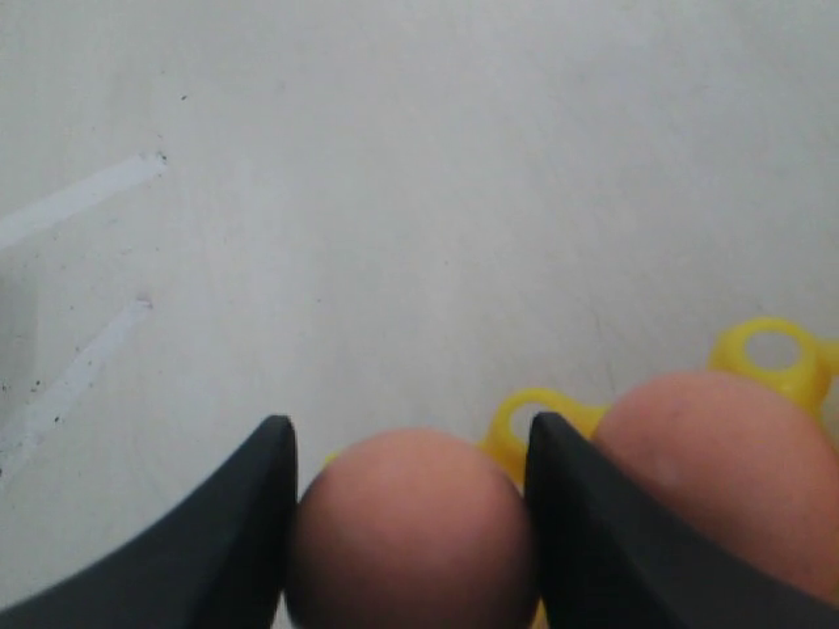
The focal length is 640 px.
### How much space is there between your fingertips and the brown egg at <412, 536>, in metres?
approx. 0.031 m

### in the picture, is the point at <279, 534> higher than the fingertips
no

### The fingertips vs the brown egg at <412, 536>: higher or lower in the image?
higher

